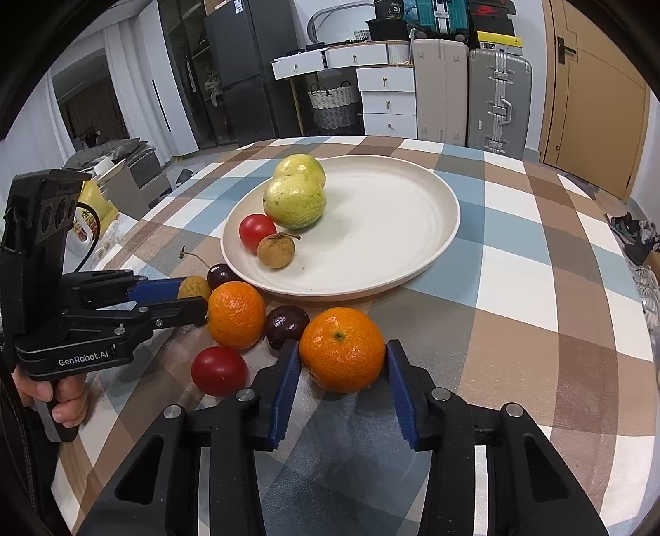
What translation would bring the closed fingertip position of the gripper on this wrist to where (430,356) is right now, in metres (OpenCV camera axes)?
(0.059, 0.012, 0.031)

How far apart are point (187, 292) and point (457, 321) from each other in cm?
20.7

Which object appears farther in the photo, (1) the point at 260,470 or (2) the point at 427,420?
(1) the point at 260,470

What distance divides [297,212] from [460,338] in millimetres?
177

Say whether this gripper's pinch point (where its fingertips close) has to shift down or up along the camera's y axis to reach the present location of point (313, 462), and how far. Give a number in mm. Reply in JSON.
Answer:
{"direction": "down", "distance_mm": 71}

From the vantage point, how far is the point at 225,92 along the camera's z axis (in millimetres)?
1800

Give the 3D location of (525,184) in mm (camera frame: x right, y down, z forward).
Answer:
(281, -155, 291)

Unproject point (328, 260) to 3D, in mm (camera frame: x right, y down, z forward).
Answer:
(-12, -22, 228)

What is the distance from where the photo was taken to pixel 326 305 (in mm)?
199

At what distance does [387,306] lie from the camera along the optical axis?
192mm

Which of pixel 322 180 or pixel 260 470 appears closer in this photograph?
pixel 260 470

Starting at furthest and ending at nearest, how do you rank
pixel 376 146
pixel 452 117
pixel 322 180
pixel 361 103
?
pixel 361 103 → pixel 452 117 → pixel 376 146 → pixel 322 180

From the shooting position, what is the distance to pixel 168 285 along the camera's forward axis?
0.158m

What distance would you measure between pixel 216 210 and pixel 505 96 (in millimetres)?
1720

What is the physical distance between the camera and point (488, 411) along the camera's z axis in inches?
2.83

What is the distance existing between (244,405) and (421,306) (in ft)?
0.492

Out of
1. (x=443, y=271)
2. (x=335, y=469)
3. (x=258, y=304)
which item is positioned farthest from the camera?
(x=443, y=271)

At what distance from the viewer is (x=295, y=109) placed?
190.6 cm

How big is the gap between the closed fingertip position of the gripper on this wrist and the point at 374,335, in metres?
0.019

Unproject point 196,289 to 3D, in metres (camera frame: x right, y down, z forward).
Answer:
(-0.116, 0.003, 0.179)

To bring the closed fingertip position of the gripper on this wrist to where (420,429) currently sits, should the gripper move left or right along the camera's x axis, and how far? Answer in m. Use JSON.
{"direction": "right", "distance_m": 0.023}

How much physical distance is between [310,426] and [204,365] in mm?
77

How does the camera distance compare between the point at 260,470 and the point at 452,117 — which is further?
the point at 452,117

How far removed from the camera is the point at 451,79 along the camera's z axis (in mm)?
1111

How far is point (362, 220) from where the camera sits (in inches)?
10.23

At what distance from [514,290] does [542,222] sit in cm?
13.8

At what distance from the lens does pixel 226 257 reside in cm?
20.5
